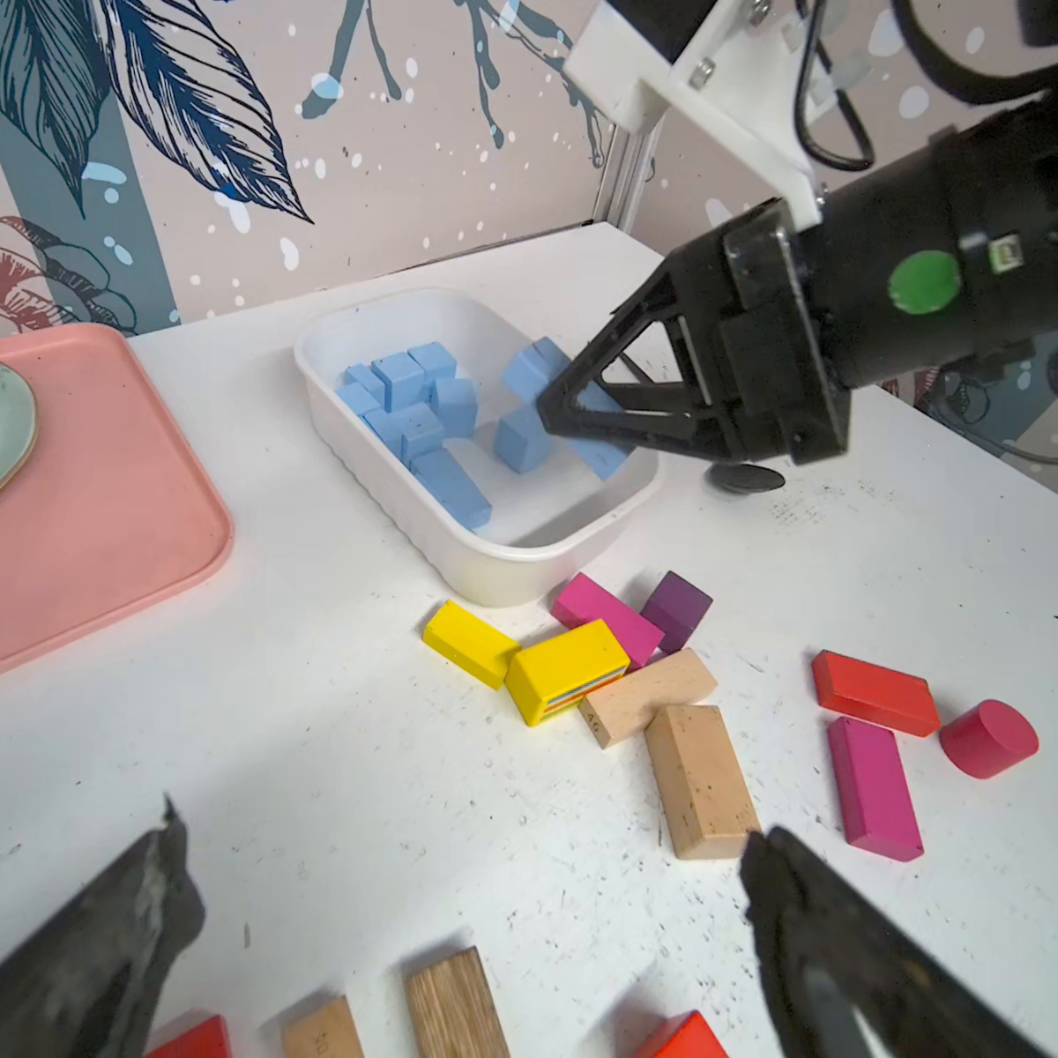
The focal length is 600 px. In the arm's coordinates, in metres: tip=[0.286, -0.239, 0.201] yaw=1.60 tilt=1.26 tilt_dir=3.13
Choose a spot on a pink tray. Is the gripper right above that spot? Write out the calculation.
Pink tray: at (104, 531)
Spot straight below the gripper: (400, 1030)
Gap right in the picture ≈ -0.192 m
Gap up in the picture ≈ 0.215 m
Picture right, in the arm's axes = (cos(yaw), sin(yaw)) = (cos(1.60), sin(1.60)) = (-0.029, 1.000)
Picture up, in the arm's axes = (-sin(yaw), cos(yaw)) = (-1.000, -0.029)
Move = gap right × picture right + gap up × picture up = -0.192 × (-0.029, 1.000) + 0.215 × (-1.000, -0.029) = (-0.209, -0.198) m
New position = tip + move = (0.286, -0.239) + (-0.209, -0.198) = (0.077, -0.437) m
Distance to move = √((-0.209)² + (-0.198)²) = 0.288 m
Lined up (within 0.02 m)? 0.288 ≥ 0.02, so no
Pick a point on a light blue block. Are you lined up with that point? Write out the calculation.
Light blue block: at (450, 391)
Spot straight below the gripper: (400, 1030)
Gap right in the picture ≈ 0.011 m
Gap up in the picture ≈ 0.344 m
Picture right, in the arm's axes = (cos(yaw), sin(yaw)) = (cos(1.60), sin(1.60)) = (-0.029, 1.000)
Picture up, in the arm's axes = (-sin(yaw), cos(yaw)) = (-1.000, -0.029)
Move = gap right × picture right + gap up × picture up = 0.011 × (-0.029, 1.000) + 0.344 × (-1.000, -0.029) = (-0.344, 0.001) m
New position = tip + move = (0.286, -0.239) + (-0.344, 0.001) = (-0.058, -0.238) m
Distance to move = √((-0.344)² + 0.001²) = 0.344 m
Lined up (within 0.02 m)? 0.344 ≥ 0.02, so no
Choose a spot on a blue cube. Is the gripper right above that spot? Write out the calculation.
Blue cube: at (521, 438)
Spot straight below the gripper: (400, 1030)
Gap right in the picture ≈ 0.063 m
Gap up in the picture ≈ 0.303 m
Picture right, in the arm's axes = (cos(yaw), sin(yaw)) = (cos(1.60), sin(1.60)) = (-0.029, 1.000)
Picture up, in the arm's axes = (-sin(yaw), cos(yaw)) = (-1.000, -0.029)
Move = gap right × picture right + gap up × picture up = 0.063 × (-0.029, 1.000) + 0.303 × (-1.000, -0.029) = (-0.305, 0.054) m
New position = tip + move = (0.286, -0.239) + (-0.305, 0.054) = (-0.019, -0.185) m
Distance to move = √((-0.305)² + 0.054²) = 0.310 m
Lined up (within 0.02 m)? 0.310 ≥ 0.02, so no
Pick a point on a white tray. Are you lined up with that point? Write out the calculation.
White tray: at (562, 512)
Spot straight below the gripper: (400, 1030)
Gap right in the picture ≈ 0.095 m
Gap up in the picture ≈ 0.267 m
Picture right, in the arm's axes = (cos(yaw), sin(yaw)) = (cos(1.60), sin(1.60)) = (-0.029, 1.000)
Picture up, in the arm's axes = (-sin(yaw), cos(yaw)) = (-1.000, -0.029)
Move = gap right × picture right + gap up × picture up = 0.095 × (-0.029, 1.000) + 0.267 × (-1.000, -0.029) = (-0.270, 0.087) m
New position = tip + move = (0.286, -0.239) + (-0.270, 0.087) = (0.016, -0.152) m
Distance to move = √((-0.270)² + 0.087²) = 0.284 m
Lined up (within 0.02 m)? 0.284 ≥ 0.02, so no
